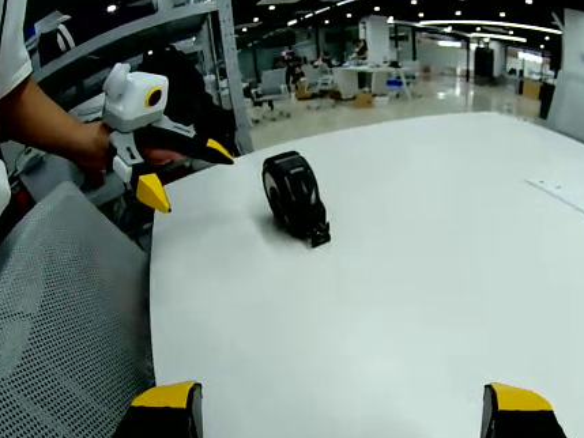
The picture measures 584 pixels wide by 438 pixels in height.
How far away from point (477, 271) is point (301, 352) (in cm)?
17.8

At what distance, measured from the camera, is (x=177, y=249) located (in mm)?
369

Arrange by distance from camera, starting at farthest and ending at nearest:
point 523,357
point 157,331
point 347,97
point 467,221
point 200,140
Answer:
1. point 347,97
2. point 200,140
3. point 467,221
4. point 157,331
5. point 523,357

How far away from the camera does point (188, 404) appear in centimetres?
8.7

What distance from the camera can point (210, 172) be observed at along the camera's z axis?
62.3cm

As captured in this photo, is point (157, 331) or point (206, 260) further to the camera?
point (206, 260)

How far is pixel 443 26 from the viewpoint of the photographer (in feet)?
14.909

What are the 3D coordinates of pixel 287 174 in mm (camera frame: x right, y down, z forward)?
(-5, -48, 314)

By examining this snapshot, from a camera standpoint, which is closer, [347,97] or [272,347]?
[272,347]

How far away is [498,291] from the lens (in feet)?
0.655

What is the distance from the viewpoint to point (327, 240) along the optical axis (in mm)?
318

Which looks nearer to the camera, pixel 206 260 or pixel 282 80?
pixel 206 260

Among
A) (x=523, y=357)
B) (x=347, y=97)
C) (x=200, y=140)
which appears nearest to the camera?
(x=523, y=357)

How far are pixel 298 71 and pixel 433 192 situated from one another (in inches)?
224.36

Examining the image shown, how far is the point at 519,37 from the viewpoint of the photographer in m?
3.588

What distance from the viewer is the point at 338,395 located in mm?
162

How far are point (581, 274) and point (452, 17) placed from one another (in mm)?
6814

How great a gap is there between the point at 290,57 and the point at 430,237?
6.021 metres

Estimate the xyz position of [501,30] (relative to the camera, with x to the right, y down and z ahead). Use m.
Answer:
(4.043, -4.143, 3.848)

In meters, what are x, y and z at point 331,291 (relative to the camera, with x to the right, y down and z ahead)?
(0.035, 0.065, 0.251)

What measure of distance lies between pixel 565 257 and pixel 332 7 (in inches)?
260.60

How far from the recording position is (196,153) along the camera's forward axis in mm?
369

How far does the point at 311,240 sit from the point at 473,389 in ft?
0.735
